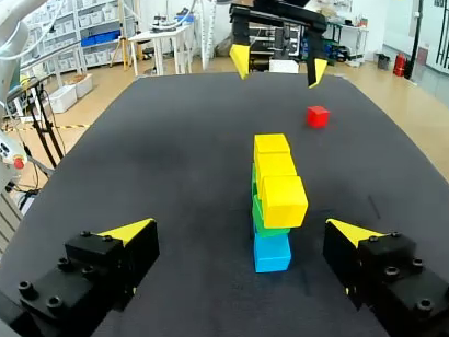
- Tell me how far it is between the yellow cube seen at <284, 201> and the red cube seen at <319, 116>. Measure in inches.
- 11.5 in
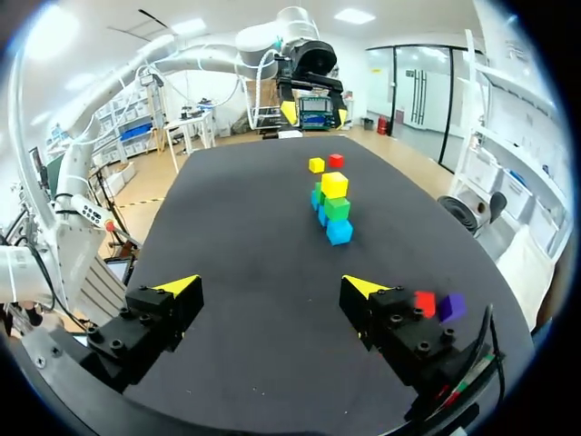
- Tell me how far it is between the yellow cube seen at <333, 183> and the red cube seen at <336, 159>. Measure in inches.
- 10.5 in
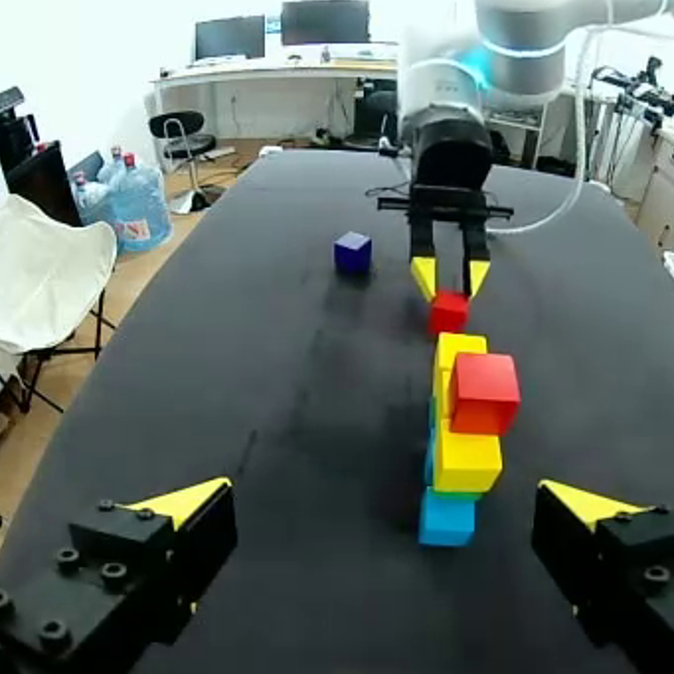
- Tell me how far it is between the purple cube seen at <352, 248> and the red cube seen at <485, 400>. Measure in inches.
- 11.3 in
